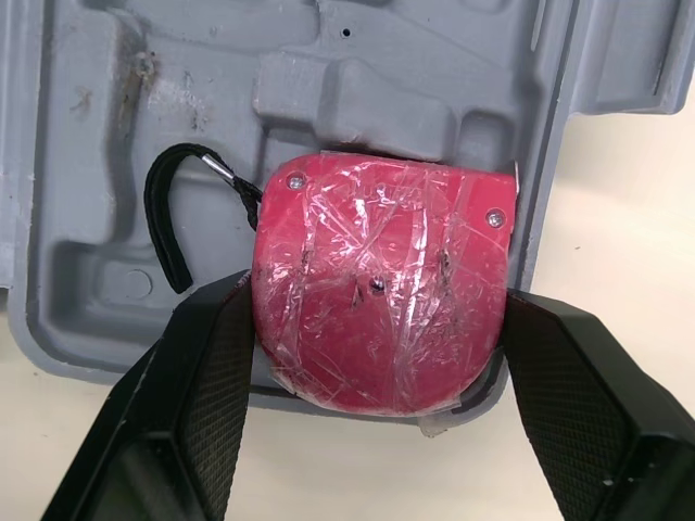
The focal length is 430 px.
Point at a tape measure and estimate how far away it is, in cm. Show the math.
Pixel: (381, 315)
Opposite edges: (309, 399), (335, 153)
Apparent size = sqrt((335 - 309)^2 + (399 - 153)^2) = 247 px
True size ≈ 5.5 cm
Distance = focal length * true size / apparent size = 430 * 5.5 / 247 = 9.6 cm
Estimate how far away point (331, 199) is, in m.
0.094
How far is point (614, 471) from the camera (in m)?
0.061
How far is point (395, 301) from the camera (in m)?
0.090
